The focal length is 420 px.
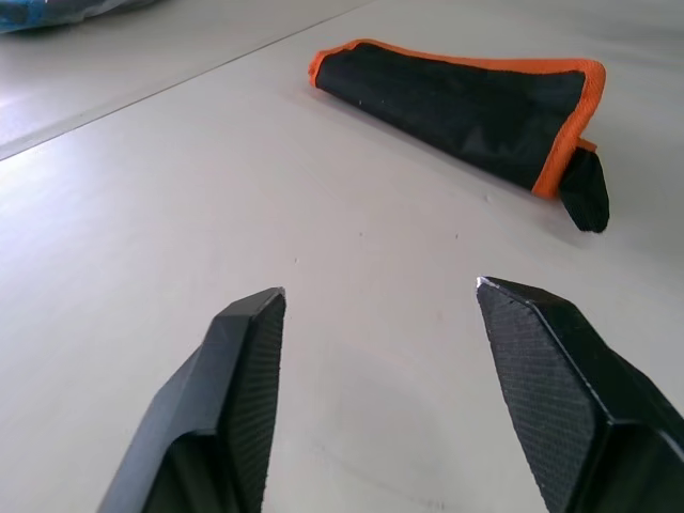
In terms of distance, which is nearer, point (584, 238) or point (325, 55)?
point (584, 238)

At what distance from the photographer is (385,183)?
22.8cm

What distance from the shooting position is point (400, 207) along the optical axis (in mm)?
215

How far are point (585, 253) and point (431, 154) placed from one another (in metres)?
0.099

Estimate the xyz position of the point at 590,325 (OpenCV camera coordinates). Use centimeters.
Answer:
(4.1, 1.2, 6.9)

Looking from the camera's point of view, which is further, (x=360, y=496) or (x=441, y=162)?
(x=441, y=162)

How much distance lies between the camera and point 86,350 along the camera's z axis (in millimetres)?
155

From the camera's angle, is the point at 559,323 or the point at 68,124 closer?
the point at 559,323

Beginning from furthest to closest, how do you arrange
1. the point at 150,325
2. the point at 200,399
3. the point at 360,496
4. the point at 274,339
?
the point at 150,325 → the point at 360,496 → the point at 274,339 → the point at 200,399

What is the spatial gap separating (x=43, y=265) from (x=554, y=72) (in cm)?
27.1

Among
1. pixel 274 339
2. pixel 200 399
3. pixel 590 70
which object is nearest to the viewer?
pixel 200 399

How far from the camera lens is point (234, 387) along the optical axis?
0.200ft

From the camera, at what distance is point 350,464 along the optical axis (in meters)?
0.117

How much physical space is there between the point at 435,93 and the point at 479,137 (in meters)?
0.040

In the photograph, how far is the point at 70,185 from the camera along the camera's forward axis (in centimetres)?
21.7

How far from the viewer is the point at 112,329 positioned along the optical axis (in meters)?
0.162

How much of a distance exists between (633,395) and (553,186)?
169 millimetres

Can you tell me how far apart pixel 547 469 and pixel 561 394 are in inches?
0.56

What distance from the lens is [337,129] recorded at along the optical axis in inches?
10.28

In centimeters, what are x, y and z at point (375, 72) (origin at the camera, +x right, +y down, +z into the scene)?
(2.1, -11.2, 25.9)

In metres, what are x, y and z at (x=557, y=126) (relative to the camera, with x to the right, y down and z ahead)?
(0.106, -0.063, 0.205)

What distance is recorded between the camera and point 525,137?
21.2 centimetres

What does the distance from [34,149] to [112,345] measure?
151 mm
